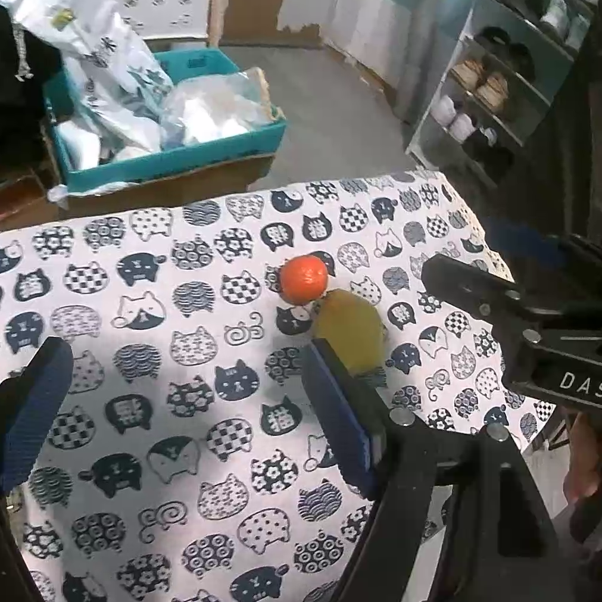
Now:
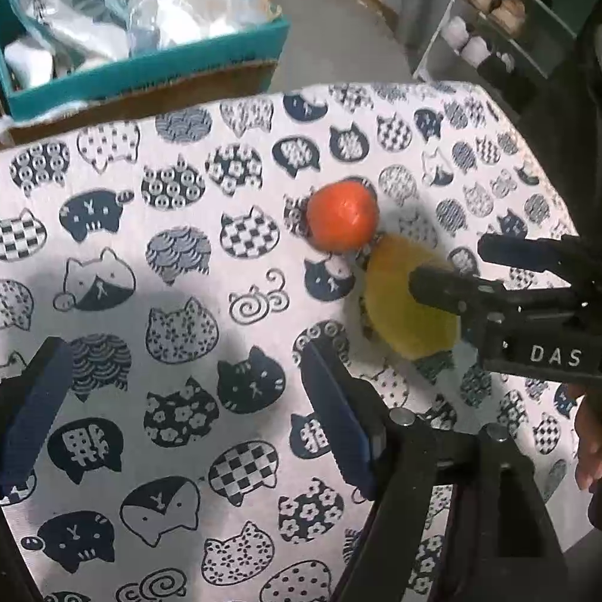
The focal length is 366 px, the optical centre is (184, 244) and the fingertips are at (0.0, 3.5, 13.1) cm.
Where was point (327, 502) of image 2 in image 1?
[286, 468]
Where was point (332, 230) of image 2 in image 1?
[295, 289]
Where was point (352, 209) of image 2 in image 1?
[310, 276]
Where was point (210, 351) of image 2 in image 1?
[211, 360]
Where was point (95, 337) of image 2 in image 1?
[138, 345]
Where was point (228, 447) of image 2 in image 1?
[220, 421]
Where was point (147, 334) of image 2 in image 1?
[171, 347]
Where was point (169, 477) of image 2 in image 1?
[180, 436]
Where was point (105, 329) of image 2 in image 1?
[145, 341]
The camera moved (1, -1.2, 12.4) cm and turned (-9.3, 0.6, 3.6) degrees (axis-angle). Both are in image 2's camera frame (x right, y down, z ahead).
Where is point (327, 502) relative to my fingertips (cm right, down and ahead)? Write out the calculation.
Same point in image 1: (286, 468)
Lens distortion: too large to triangulate
Depth by eye: about 16.1 cm
Right of the camera: about 8.2 cm
Down from the camera: about 14.9 cm
Offset = (right, down, depth) - fingertips = (8.2, 14.9, 16.1) - (0.0, 3.5, 13.1) = (8.2, 11.4, 3.0) cm
Would the fingertips close on that exact spot? no
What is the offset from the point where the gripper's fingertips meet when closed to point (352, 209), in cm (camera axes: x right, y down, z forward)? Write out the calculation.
Same point in image 1: (310, 276)
Lens distortion: too large to triangulate
Depth by eye: about 20.5 cm
Right of the camera: about 10.2 cm
Down from the camera: about -2.1 cm
Offset = (right, down, depth) - fingertips = (10.2, -2.1, 20.5) - (0.0, 3.5, 13.1) = (10.2, -5.6, 7.4) cm
Would the fingertips close on that exact spot? no
